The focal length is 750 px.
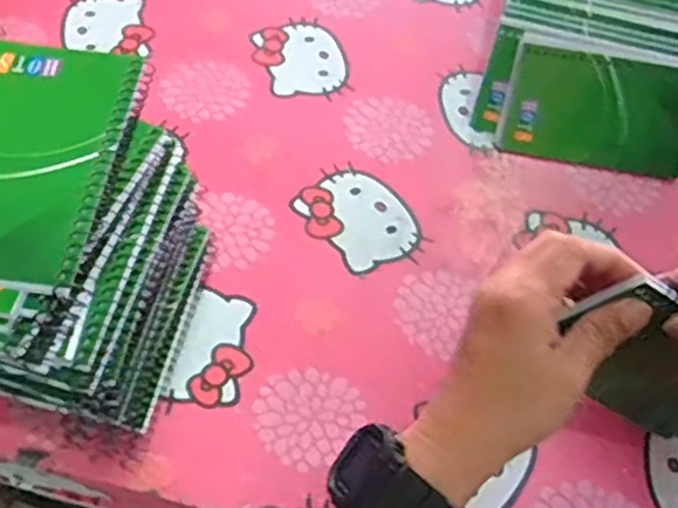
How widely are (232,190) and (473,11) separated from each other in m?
0.28

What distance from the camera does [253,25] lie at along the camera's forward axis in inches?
24.34

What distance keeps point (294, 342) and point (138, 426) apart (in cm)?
11.0

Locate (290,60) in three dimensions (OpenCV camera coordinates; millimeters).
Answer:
(-39, -158, 605)

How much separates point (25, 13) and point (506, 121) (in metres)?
0.41

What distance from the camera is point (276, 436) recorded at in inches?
17.84

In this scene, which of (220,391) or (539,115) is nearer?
(220,391)

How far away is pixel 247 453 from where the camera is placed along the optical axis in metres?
0.45

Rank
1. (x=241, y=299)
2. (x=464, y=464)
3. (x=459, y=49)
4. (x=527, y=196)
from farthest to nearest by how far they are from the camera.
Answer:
1. (x=459, y=49)
2. (x=527, y=196)
3. (x=241, y=299)
4. (x=464, y=464)

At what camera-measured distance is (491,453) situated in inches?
13.24

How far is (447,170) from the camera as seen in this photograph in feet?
1.82

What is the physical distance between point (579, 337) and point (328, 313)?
191 mm

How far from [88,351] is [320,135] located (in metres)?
0.28

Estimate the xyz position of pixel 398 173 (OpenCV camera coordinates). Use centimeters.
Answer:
(4.4, -5.9, 55.0)

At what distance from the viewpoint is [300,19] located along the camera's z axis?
62.6cm

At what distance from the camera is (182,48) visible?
59.6 cm

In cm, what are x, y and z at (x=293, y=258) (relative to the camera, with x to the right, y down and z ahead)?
(-3.1, 0.3, 51.3)

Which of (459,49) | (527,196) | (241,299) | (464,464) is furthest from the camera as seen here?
(459,49)

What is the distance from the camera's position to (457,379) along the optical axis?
0.34 m

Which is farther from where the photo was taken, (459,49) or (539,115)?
(459,49)

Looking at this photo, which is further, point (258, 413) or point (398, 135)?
point (398, 135)

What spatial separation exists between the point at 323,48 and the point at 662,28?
0.26 metres

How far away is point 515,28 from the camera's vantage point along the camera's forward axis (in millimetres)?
553
